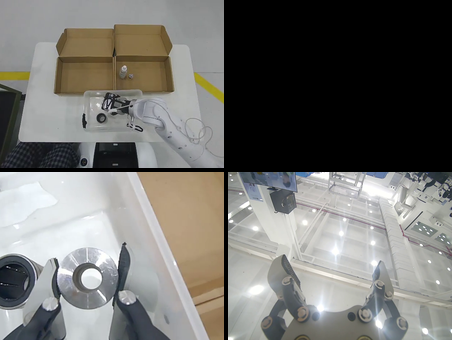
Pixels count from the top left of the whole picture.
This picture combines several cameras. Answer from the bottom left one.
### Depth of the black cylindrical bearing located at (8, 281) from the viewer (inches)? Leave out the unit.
7.2

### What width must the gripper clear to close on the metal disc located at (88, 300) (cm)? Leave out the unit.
3.8

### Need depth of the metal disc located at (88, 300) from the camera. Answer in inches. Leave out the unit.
4.2

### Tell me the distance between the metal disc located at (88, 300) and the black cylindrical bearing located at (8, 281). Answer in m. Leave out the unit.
0.116

